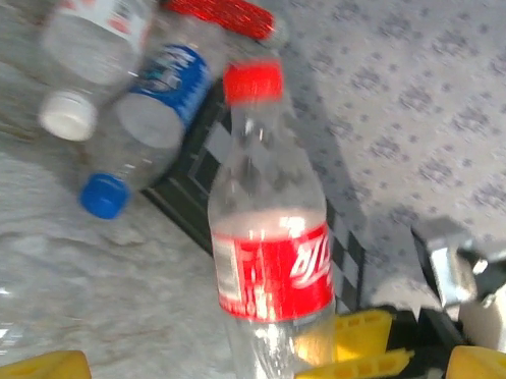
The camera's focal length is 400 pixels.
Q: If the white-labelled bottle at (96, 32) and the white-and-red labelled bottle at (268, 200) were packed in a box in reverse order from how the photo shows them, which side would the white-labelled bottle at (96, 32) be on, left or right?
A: right
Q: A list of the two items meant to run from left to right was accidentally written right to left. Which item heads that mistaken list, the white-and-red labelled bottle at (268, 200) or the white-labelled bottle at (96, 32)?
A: the white-and-red labelled bottle
